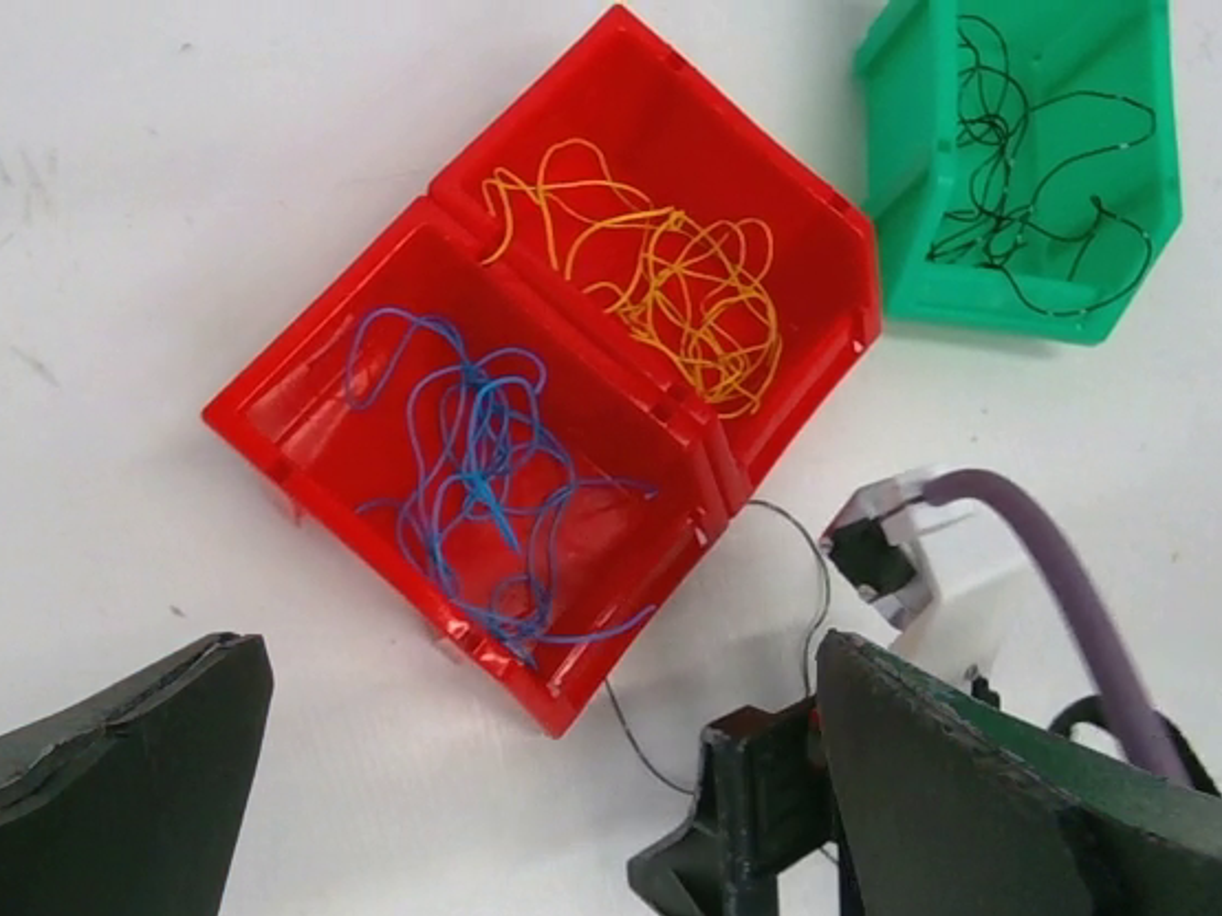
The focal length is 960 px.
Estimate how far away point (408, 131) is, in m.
0.450
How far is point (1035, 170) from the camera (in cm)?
50.2
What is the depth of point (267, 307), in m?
0.424
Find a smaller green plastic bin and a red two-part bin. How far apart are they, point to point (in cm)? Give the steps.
Smaller green plastic bin: at (1082, 49), depth ≈ 46.6 cm
Red two-part bin: at (622, 97), depth ≈ 40.0 cm
Gap across the image ≈ 24.0 cm
Depth gap = 46.6 - 40.0 = 6.6 cm
Total distance = sqrt(gap across the image^2 + depth gap^2) = sqrt(24.0^2 + 6.6^2) = 24.9 cm
